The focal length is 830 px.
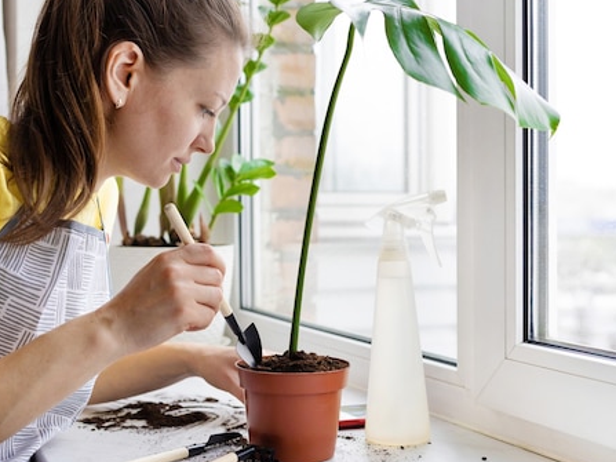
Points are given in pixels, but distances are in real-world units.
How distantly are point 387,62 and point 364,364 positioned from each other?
49 cm

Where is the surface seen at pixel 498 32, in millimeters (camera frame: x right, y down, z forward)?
(226, -236, 992)

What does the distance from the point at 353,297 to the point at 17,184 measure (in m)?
0.73

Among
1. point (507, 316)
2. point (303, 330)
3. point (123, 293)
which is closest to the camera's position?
point (123, 293)

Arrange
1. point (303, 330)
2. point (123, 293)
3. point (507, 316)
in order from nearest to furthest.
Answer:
point (123, 293) → point (507, 316) → point (303, 330)

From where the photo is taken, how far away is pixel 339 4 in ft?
2.51

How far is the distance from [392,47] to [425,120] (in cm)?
53

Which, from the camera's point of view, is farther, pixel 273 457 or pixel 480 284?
pixel 480 284

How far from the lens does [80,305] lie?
0.98 meters

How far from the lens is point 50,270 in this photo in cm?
92

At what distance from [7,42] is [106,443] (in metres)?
0.97

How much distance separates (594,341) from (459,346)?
20 cm

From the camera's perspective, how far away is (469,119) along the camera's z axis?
1042 millimetres

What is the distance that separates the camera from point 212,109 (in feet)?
3.27

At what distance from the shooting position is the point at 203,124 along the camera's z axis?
1002 mm

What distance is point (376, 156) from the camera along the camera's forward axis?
1423 millimetres

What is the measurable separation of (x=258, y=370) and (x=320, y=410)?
77 millimetres

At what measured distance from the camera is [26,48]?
1.62 m

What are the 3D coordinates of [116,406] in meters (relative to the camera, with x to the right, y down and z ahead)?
(-0.28, 0.26, 1.21)

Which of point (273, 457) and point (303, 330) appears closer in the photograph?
point (273, 457)

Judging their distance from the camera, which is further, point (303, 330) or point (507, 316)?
point (303, 330)

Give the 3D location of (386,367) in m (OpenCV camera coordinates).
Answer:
(0.09, 0.15, 0.95)

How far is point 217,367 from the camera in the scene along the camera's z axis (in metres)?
1.09
